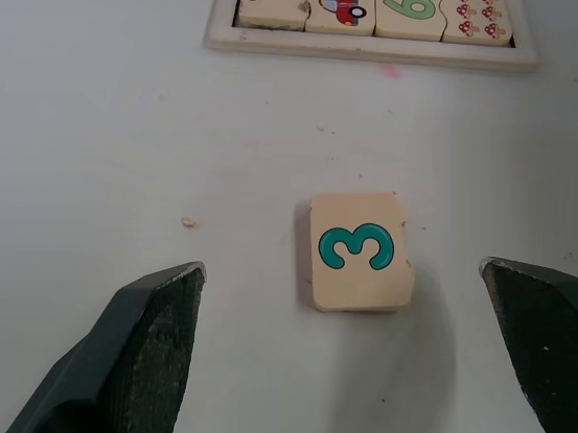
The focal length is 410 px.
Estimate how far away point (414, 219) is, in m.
0.124
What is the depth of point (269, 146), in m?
0.135
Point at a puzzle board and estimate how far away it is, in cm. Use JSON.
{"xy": [469, 25], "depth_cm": 16.1}
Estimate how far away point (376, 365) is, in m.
0.104
